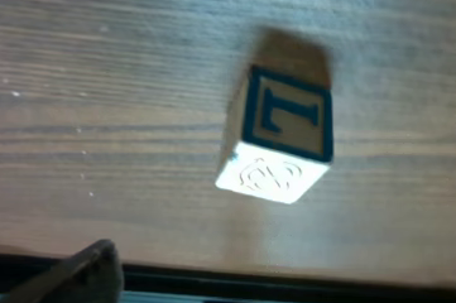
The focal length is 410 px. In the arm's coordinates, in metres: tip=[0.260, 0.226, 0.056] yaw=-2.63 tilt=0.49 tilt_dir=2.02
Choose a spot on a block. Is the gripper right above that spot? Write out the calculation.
Block: pixel (277, 144)
Spot straight below the gripper: (294, 122)
Offset right in the picture ≈ -0.005 m
Offset up in the picture ≈ -0.003 m
Picture right, in the arm's axes = (cos(yaw), sin(yaw)) = (cos(-2.63), sin(-2.63)) = (-0.872, -0.490)
Picture up, in the arm's axes = (-sin(yaw), cos(yaw)) = (0.490, -0.872)
Move = offset right · picture right + offset up · picture up = -0.005 · (-0.872, -0.490) + (-0.003) · (0.490, -0.872) = (0.003, 0.005) m
New position = tip + move = (0.260, 0.226) + (0.003, 0.005) = (0.263, 0.231) m
Length of the move = √(0.003² + 0.005²) = 0.006 m
Lined up (within 0.02 m)? 0.006 < 0.02, so yes
